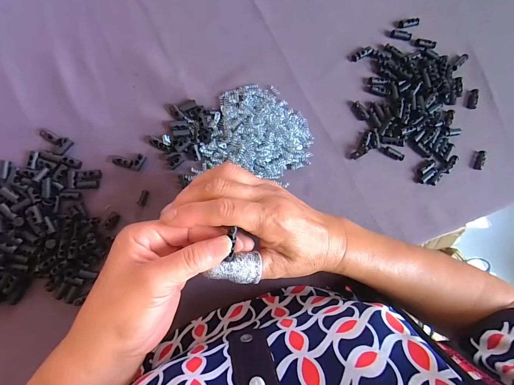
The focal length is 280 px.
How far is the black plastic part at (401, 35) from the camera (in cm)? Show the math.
Opposite edges: (389, 32), (411, 37)
True size: about 2.8 cm
Size in the image = sqrt((411 - 389)^2 + (37 - 32)^2) = 23 px
Distance from the camera = focal length * true size / size in the image = 280 * 2.8 / 23 = 34.1 cm
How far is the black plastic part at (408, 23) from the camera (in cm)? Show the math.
Opposite edges: (397, 25), (419, 21)
True size: about 2.8 cm
Size in the image = sqrt((419 - 397)^2 + (25 - 21)^2) = 22 px
Distance from the camera = focal length * true size / size in the image = 280 * 2.8 / 22 = 35.6 cm
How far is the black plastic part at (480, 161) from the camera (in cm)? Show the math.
Opposite edges: (482, 150), (477, 170)
True size: about 2.6 cm
Size in the image = sqrt((482 - 477)^2 + (170 - 150)^2) = 21 px
Distance from the camera = focal length * true size / size in the image = 280 * 2.6 / 21 = 34.7 cm
